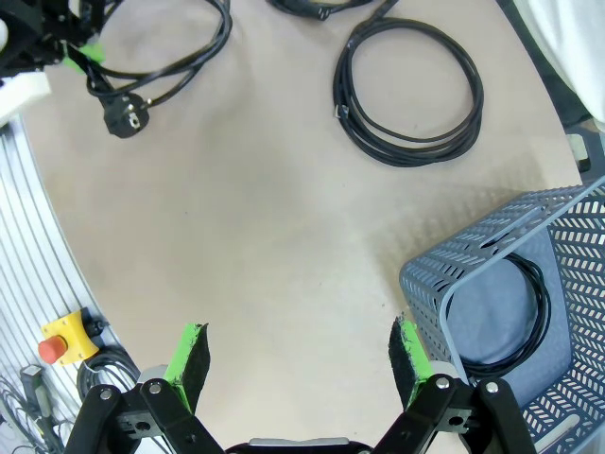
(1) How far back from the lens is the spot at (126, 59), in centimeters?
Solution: 30.6 centimeters
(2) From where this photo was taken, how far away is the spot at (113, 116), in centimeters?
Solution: 25.0 centimeters
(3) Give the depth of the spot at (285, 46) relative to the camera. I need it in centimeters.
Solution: 31.4 centimeters
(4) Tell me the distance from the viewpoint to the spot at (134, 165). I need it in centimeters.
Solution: 31.9 centimeters
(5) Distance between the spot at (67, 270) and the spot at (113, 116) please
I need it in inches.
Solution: 14.0 inches
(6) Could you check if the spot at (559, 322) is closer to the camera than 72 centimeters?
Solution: yes
